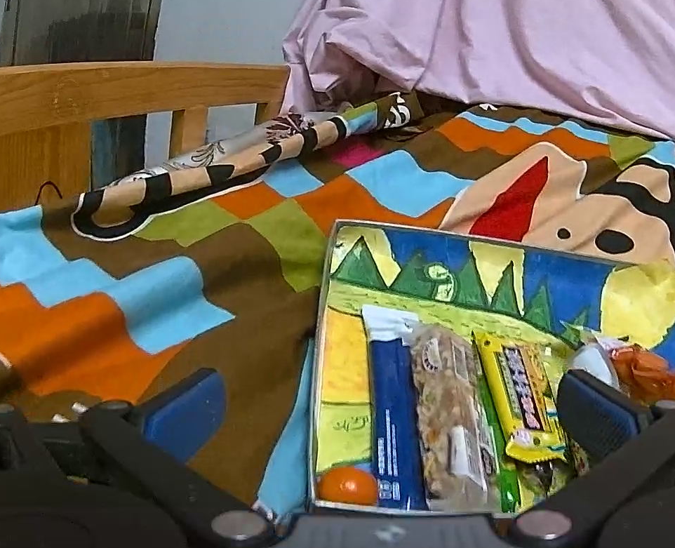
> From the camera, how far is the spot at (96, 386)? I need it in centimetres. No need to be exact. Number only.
23
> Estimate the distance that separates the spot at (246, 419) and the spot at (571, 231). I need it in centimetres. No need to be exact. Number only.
37
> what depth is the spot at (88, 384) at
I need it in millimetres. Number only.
229
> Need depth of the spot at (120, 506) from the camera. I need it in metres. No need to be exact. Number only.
0.06
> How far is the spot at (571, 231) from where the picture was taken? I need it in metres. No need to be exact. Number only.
0.48
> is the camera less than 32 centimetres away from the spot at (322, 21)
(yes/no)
no
